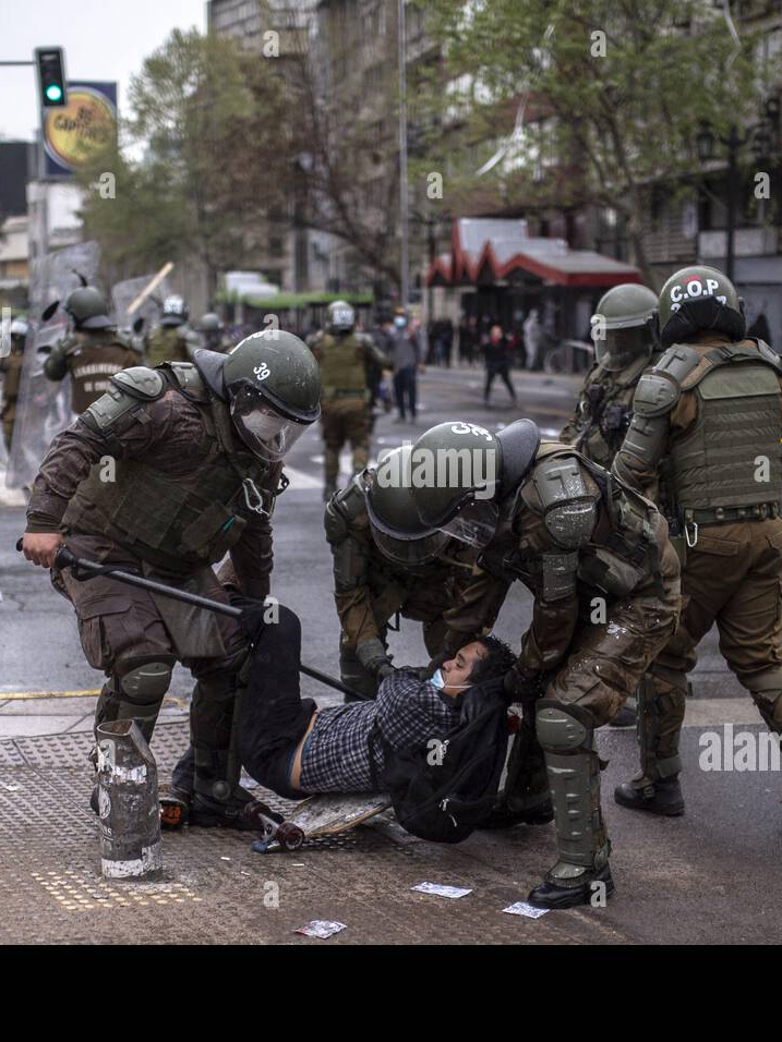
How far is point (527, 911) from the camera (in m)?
4.297
